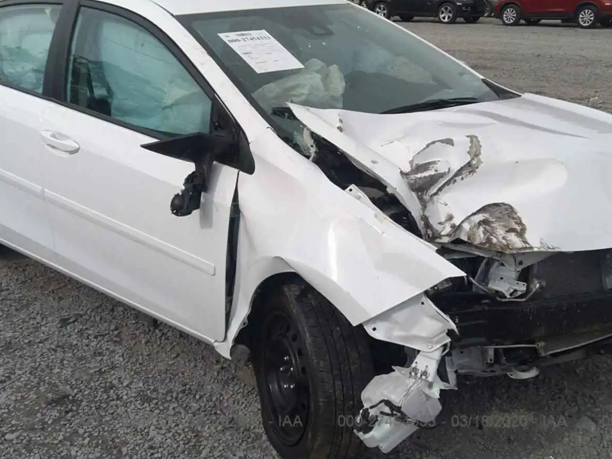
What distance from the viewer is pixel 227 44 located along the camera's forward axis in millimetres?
3147

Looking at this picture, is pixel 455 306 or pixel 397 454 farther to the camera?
pixel 397 454

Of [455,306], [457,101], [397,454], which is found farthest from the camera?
[457,101]

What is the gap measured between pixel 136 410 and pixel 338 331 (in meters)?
1.15

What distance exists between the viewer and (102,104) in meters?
3.35

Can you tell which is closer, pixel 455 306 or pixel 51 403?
pixel 455 306

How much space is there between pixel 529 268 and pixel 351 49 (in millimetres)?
1508

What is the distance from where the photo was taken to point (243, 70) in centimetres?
304

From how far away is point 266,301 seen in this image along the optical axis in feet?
9.08

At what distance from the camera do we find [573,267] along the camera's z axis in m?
2.61

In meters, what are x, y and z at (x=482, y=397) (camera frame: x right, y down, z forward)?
(0.77, 0.74, 3.24)

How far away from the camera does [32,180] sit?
362cm

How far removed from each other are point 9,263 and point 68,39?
5.75ft

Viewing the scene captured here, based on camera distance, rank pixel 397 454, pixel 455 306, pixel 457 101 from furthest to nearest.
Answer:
pixel 457 101 > pixel 397 454 > pixel 455 306

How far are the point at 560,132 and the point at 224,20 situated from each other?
1524mm

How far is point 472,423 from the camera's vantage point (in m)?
3.08

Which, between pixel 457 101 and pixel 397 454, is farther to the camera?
pixel 457 101

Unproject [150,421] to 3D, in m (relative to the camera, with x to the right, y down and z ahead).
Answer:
(-0.65, 0.80, 3.12)

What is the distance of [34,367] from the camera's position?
11.6ft

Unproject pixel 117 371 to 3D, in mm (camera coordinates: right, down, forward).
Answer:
(-883, 663, 3501)

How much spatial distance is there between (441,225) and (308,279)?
18.8 inches

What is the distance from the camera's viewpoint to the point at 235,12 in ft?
11.2

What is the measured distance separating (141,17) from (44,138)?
742mm
